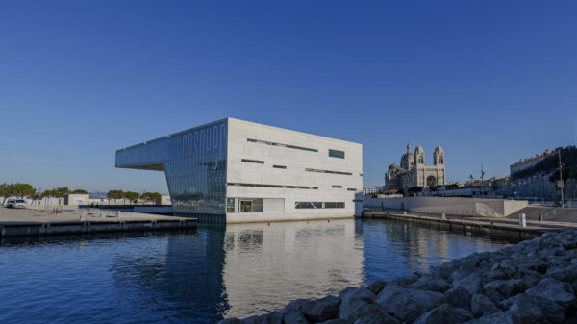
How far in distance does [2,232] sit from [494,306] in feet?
163

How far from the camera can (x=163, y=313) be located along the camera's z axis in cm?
1535

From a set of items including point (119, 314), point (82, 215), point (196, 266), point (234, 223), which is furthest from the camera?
point (234, 223)

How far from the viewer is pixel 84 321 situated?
14.4m

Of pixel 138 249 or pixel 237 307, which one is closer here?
pixel 237 307

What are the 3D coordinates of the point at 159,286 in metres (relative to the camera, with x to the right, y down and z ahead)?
(-7.82, 7.50, 19.89)

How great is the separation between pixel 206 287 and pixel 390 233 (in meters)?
38.6

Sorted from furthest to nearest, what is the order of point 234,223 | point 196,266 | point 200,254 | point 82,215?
point 234,223 → point 82,215 → point 200,254 → point 196,266

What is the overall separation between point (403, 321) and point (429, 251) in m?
27.0

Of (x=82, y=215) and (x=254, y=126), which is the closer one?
(x=82, y=215)

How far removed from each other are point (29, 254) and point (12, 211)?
5182 cm

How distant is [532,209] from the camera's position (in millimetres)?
65688

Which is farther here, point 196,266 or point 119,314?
point 196,266

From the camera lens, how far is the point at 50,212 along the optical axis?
212 feet

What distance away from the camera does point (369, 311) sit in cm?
898

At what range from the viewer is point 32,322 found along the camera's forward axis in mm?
14211

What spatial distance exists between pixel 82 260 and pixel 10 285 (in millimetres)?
8097

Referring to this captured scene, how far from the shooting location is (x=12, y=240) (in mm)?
37438

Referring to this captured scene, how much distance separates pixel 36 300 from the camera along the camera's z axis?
1705 cm

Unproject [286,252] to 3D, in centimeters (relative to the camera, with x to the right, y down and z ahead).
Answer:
(-24, 892, 3247)

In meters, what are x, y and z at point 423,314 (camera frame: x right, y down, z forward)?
(3.45, 3.90, 8.39)

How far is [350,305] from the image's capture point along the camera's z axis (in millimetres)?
9859

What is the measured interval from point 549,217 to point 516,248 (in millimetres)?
41752
